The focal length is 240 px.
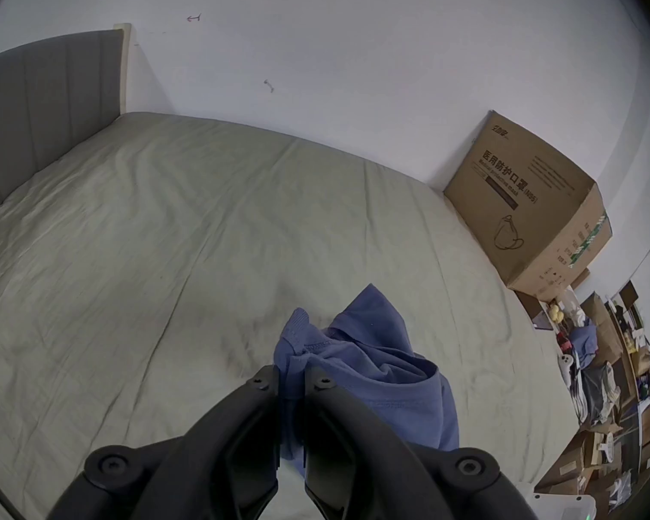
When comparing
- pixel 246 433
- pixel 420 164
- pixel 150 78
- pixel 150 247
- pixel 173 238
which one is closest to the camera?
pixel 246 433

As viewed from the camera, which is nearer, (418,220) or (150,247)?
(150,247)

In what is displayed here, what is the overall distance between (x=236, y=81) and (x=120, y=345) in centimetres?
90.4

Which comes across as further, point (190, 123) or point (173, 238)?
point (190, 123)

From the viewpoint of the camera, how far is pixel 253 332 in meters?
0.294

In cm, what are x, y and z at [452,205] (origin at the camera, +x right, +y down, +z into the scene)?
(61.0, -25.6, 104.7)

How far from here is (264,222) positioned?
0.445 meters

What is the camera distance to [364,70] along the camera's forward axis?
721mm

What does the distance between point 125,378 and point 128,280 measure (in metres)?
0.139

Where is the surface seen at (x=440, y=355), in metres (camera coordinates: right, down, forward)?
(0.212, 0.168, 0.390)

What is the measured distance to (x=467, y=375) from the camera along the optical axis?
38.1 cm

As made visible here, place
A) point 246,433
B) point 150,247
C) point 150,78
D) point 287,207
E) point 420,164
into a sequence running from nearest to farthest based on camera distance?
1. point 246,433
2. point 150,247
3. point 287,207
4. point 150,78
5. point 420,164

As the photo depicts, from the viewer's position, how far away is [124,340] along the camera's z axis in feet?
0.689

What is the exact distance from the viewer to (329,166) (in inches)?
29.61

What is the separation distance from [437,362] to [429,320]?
8.9cm

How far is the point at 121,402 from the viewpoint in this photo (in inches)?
6.51

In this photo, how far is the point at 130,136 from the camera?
50.8 centimetres

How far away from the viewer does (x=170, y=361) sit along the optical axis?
0.223 m

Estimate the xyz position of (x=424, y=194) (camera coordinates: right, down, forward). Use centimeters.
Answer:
(41.9, -26.7, 94.4)

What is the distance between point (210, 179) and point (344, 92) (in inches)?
25.16

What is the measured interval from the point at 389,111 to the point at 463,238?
0.563 m

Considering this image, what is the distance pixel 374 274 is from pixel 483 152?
0.919 metres

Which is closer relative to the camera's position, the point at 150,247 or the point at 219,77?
the point at 150,247
